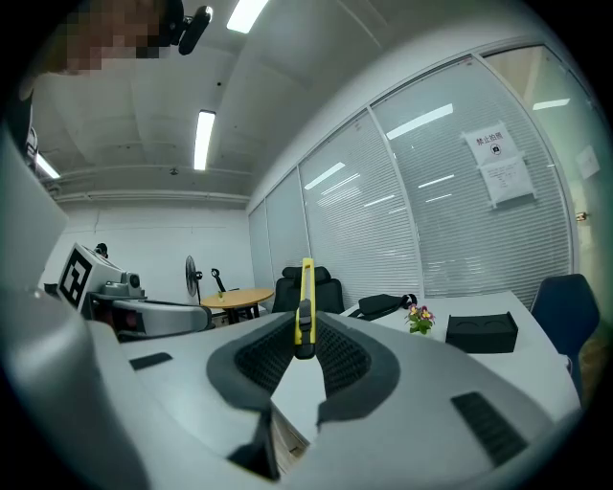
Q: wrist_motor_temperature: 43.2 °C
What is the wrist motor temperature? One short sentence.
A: The wrist motor temperature is 43.2 °C.
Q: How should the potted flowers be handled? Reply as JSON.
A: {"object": "potted flowers", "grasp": "hold by the pot", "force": "gentle", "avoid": "squeezing the petals"}
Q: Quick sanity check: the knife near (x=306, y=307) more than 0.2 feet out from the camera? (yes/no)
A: yes
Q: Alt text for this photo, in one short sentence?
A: A fisheye view from a gripper holding a yellow utility knife in an office with glass partitions.
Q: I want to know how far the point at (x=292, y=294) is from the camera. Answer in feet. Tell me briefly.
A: The point at (x=292, y=294) lies at roughly 4.2 feet from the camera.
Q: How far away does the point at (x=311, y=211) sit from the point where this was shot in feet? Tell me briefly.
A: In this image, the depth of the point at (x=311, y=211) is roughly 5.3 feet.
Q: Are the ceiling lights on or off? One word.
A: On
